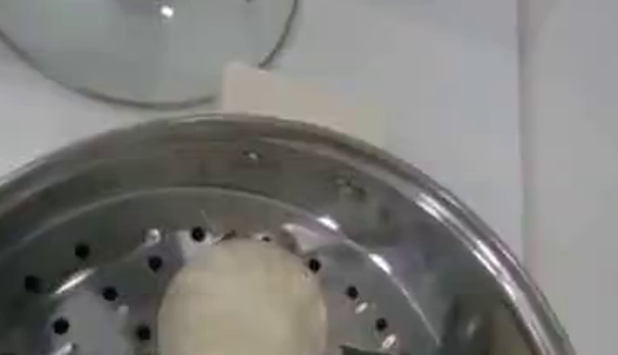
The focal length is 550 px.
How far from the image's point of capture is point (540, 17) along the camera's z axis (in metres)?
0.610

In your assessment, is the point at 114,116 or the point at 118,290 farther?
the point at 114,116

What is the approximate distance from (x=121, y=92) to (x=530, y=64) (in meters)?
0.416

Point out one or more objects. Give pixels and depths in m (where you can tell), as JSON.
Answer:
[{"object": "bun", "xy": [242, 327]}, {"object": "lid", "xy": [124, 0], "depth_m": 0.430}]

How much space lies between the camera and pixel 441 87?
0.553 meters

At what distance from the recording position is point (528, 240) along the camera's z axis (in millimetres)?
545

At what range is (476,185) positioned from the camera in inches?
21.12

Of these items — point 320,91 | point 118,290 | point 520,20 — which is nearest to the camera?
point 118,290

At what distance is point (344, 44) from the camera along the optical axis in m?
0.517

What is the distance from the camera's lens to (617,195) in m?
0.490

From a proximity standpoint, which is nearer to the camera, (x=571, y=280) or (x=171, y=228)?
(x=171, y=228)

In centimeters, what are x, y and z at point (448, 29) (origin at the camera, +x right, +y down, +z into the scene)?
(13.2, -14.3, 57.9)

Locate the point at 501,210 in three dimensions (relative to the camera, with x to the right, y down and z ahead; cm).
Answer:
(17.6, 3.2, 54.1)

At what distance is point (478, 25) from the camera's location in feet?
1.965

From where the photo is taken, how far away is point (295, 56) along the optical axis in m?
0.489

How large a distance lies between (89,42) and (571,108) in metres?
0.432

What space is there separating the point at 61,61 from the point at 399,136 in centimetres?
29.3

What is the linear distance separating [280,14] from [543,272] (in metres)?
0.334
